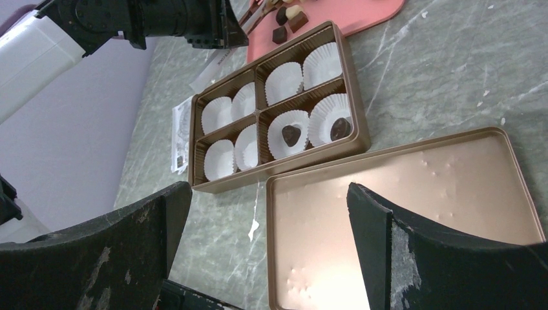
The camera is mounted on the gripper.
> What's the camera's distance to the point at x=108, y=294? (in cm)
about 7.9 cm
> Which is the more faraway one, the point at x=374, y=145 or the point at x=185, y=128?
the point at x=185, y=128
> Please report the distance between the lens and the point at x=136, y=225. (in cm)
about 9.4 cm
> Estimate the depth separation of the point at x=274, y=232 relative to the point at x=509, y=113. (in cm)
about 13.4 cm
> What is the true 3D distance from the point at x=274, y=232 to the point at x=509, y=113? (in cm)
about 33.9 cm
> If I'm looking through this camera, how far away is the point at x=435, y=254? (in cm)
about 6.5 cm
